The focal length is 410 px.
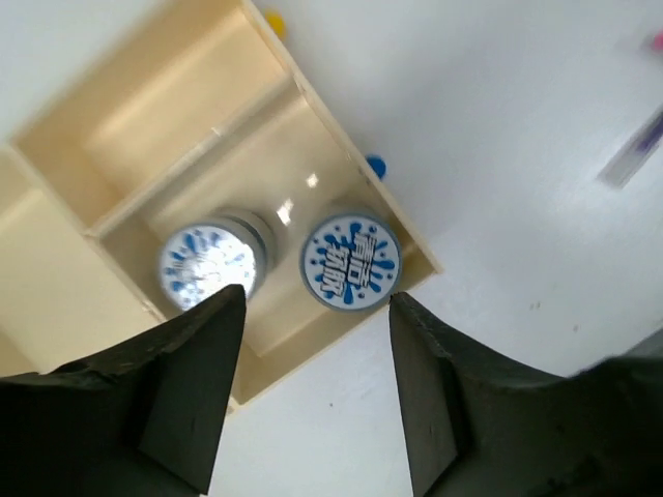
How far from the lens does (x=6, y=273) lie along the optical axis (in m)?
0.331

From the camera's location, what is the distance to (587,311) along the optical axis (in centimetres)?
33.0

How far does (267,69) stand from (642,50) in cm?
26.8

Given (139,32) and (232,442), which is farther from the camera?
(232,442)

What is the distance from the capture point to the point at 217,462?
0.370 metres

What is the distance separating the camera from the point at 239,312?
14.2cm

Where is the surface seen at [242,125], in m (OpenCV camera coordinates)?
(-0.056, -0.081, 0.259)

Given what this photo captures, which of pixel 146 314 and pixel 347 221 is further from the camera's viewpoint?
pixel 146 314

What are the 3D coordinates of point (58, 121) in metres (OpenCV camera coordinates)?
(-0.174, -0.083, 0.257)

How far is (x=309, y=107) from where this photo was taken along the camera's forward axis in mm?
298

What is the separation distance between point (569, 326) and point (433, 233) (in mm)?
140

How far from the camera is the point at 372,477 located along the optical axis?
37.0 cm

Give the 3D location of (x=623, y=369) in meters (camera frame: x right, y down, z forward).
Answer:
(0.027, 0.011, 0.037)

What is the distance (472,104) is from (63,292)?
35.8cm

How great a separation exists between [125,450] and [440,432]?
0.058 metres

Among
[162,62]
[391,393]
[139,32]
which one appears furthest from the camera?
[391,393]

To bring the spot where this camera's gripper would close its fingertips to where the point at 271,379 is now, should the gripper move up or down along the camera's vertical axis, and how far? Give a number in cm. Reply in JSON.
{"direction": "down", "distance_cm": 7.1}

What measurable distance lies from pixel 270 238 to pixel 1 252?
0.738ft

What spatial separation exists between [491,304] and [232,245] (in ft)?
0.699

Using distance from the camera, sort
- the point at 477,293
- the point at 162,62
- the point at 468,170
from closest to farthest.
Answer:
1. the point at 162,62
2. the point at 468,170
3. the point at 477,293

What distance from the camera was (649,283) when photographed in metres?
0.324

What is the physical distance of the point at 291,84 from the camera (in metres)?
0.247

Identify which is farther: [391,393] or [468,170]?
[391,393]

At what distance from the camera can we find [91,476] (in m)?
0.060

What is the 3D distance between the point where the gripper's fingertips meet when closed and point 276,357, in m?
0.186

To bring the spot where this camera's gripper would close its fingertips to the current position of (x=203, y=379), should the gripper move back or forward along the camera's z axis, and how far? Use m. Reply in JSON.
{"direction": "back", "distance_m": 0.048}

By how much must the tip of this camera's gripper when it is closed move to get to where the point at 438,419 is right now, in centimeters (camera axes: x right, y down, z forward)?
(2.8, 1.7, -6.7)
